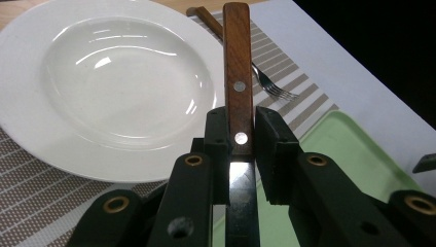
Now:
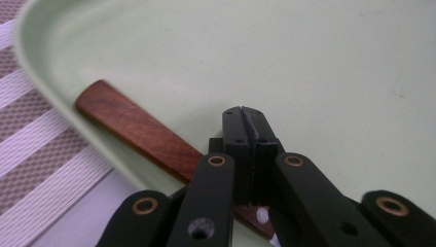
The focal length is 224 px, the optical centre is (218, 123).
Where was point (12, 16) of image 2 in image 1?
out of view
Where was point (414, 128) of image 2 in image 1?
out of view
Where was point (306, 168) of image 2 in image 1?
on the gripper
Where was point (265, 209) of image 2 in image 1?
on the gripper
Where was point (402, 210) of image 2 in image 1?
on the gripper
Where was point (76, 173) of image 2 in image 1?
out of view
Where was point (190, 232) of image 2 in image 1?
on the gripper
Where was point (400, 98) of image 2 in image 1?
out of view
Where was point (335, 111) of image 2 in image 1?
out of view
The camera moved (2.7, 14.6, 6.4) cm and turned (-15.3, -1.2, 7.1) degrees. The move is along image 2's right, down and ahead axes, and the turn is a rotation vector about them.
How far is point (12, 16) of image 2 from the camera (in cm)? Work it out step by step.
Same point in image 1: out of view, so can't triangulate
Estimated depth ≈ 10.4 cm
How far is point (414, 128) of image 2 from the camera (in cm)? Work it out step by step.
Same point in image 1: out of view, so can't triangulate
Estimated depth ≈ 15.7 cm
